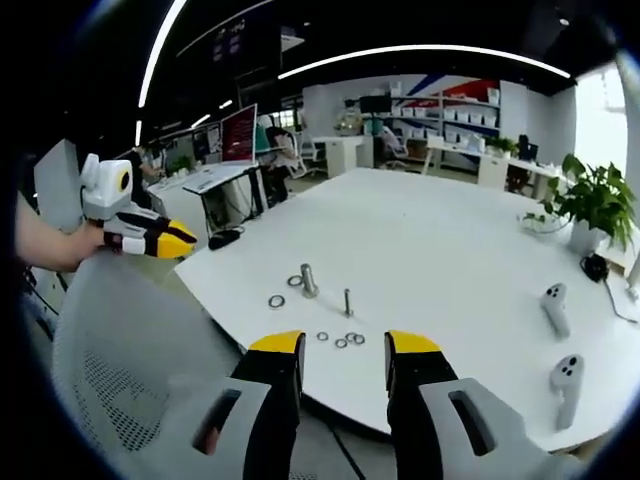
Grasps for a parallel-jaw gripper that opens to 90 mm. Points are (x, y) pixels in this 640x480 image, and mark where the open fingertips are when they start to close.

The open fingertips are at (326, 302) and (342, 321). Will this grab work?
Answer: No

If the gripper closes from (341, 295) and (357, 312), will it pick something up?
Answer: Yes

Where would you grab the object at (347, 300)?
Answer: [[334, 312], [361, 296]]

